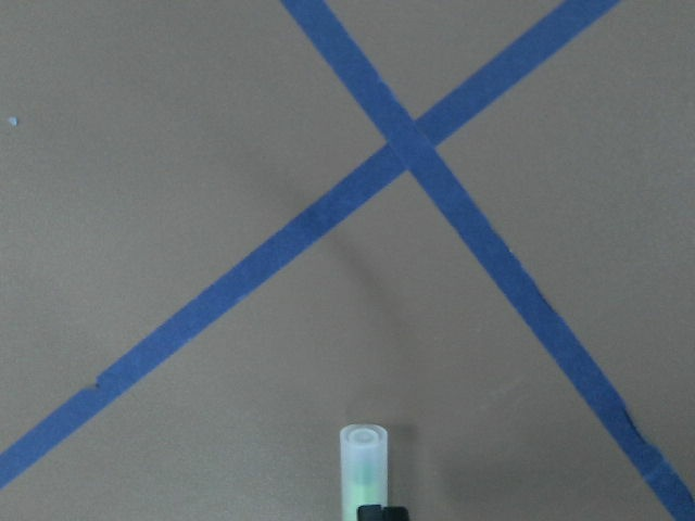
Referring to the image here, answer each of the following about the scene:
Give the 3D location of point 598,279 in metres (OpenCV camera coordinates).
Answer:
(0.080, 0.005, 0.160)

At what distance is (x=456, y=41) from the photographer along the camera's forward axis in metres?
0.148

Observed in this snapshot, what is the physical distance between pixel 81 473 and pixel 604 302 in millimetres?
191

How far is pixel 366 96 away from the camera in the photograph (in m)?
0.152

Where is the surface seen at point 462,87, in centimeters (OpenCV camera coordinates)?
(3.4, -5.2, 15.1)

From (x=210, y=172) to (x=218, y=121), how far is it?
0.016m

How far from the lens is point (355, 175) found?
6.19 inches

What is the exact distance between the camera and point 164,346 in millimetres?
172

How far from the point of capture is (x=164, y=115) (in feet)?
0.513

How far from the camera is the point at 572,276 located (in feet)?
0.526

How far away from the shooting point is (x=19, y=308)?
0.562ft

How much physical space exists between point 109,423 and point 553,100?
0.182 metres

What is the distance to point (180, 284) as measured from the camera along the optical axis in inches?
6.57

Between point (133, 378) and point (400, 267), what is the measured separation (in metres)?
0.100

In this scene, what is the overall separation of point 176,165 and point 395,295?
0.267 feet

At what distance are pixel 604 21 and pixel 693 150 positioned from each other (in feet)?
0.155

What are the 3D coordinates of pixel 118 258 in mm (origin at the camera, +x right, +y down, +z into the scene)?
(-75, -1, 166)

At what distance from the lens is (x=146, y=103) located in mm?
156
